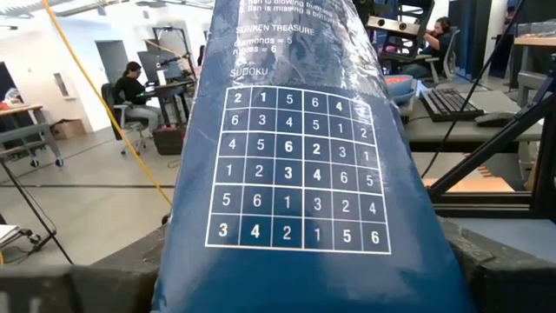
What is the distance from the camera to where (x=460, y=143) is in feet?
2.55

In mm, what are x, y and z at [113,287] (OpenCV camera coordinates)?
(-26, 20, 43)

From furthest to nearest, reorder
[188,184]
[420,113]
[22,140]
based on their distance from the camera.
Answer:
[22,140] > [420,113] > [188,184]

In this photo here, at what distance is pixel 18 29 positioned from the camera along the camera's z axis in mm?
4279

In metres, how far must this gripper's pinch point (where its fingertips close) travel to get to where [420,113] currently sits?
1.02

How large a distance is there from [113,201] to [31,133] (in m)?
2.16

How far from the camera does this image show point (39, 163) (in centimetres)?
414.3

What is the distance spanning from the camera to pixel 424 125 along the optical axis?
0.89 m

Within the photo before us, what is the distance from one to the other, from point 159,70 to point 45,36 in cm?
254.3

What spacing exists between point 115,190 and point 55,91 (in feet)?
10.19

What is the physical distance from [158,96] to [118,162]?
1123 millimetres

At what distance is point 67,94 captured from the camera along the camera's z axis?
194.03 inches

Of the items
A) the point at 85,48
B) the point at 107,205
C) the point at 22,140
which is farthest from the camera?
the point at 85,48

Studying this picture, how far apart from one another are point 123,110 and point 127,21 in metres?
2.05

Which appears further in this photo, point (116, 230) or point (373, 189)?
point (116, 230)

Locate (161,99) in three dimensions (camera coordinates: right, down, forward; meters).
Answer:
(-1.614, -0.806, 3.796)

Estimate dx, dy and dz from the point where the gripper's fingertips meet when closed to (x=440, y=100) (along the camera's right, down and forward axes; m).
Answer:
(0.585, -0.237, 0.929)

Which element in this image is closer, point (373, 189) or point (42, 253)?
point (373, 189)

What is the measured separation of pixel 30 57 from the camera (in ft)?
14.57

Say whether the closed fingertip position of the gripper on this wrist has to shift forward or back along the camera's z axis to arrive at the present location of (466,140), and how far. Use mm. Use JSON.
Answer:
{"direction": "forward", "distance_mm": 661}

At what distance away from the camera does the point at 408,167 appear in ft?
0.26

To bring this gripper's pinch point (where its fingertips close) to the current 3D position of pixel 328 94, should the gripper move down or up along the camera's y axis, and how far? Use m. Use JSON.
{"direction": "up", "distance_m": 0.039}

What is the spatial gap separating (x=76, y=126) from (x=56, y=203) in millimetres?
2803

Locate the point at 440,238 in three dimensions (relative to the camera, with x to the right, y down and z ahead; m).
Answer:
(0.038, 0.019, 0.067)

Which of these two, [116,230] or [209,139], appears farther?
[116,230]

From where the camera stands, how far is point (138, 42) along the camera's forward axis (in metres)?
4.89

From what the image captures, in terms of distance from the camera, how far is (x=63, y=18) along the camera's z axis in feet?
14.97
